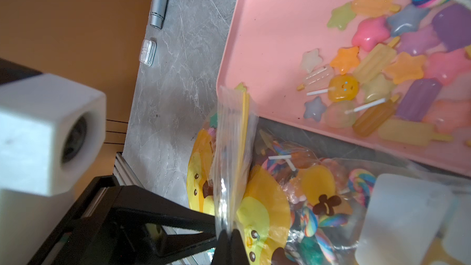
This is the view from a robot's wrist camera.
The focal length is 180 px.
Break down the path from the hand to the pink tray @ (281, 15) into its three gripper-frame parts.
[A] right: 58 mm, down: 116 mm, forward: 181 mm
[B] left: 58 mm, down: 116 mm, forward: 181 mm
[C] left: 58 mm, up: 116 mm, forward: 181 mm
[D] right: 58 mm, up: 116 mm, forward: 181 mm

[D] right: 58 mm, up: 116 mm, forward: 181 mm

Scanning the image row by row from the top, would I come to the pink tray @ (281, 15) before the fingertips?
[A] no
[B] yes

[B] yes

